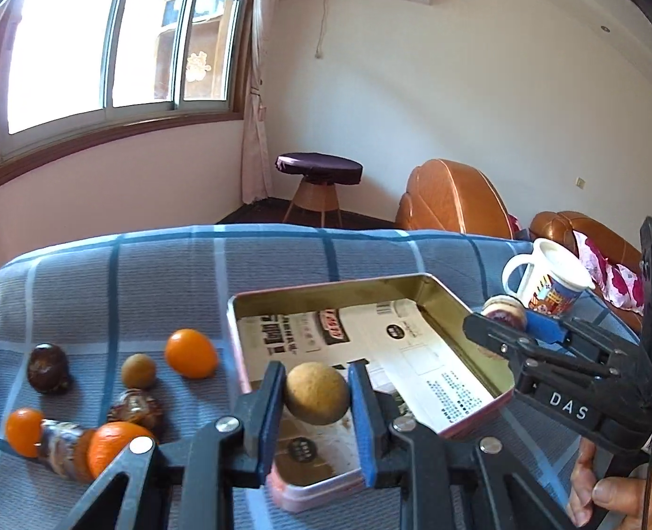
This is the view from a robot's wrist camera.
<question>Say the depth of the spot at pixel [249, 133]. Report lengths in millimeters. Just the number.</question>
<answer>2031</answer>
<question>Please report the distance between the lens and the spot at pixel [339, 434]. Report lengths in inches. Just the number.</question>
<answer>6.6</answer>
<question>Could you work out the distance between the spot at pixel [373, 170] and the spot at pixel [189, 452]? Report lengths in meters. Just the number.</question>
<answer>2.493</answer>
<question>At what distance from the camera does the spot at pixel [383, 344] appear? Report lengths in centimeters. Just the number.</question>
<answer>25.0</answer>
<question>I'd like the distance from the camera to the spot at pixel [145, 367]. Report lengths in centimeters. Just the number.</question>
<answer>16.6</answer>
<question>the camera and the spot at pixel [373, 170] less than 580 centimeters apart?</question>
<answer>Yes</answer>
